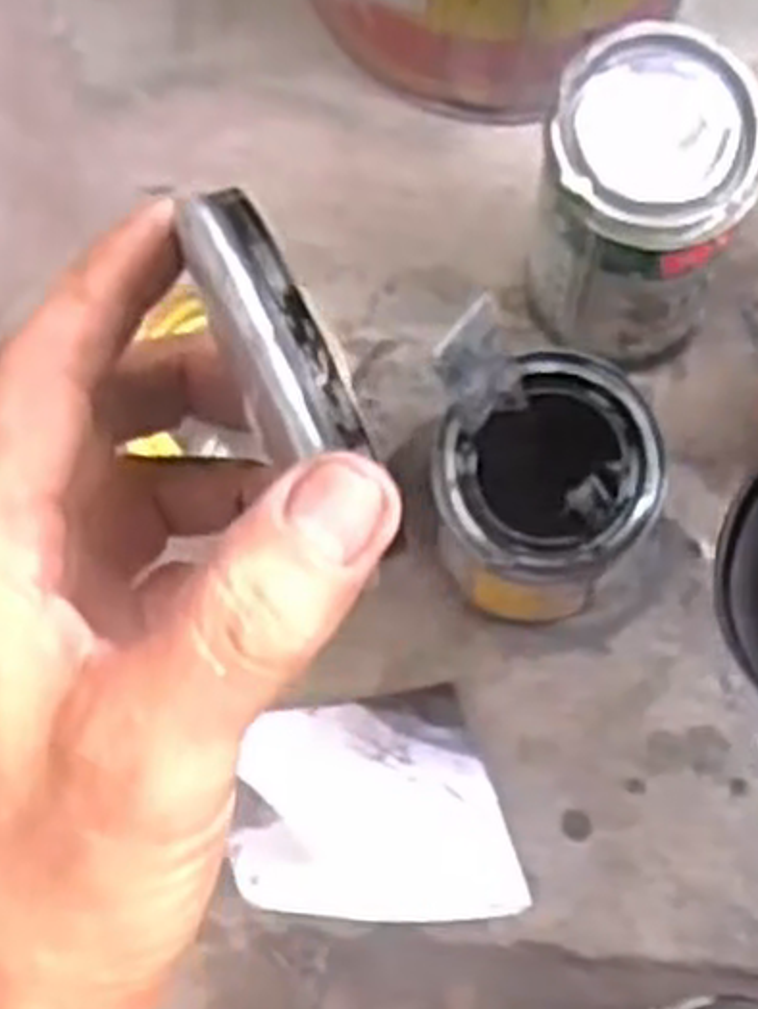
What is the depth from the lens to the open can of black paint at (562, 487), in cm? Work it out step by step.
Edges: (546, 349), (546, 626)
Physical size parallel to the image plane ~ 10.0 cm
Apparent size = 626 - 349 = 277 px
Focal length ~ 1470 px
Distance = focal length * physical size / apparent size = 1470 * 10.0 / 277 = 53.1 cm
